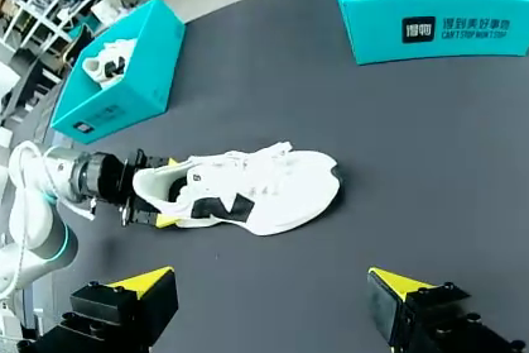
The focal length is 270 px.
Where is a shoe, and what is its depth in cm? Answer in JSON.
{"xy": [270, 190], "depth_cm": 32.9}
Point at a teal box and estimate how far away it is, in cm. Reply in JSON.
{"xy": [87, 114], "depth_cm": 51.8}
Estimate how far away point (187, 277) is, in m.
0.410
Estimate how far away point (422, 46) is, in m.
0.346
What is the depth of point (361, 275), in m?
0.321
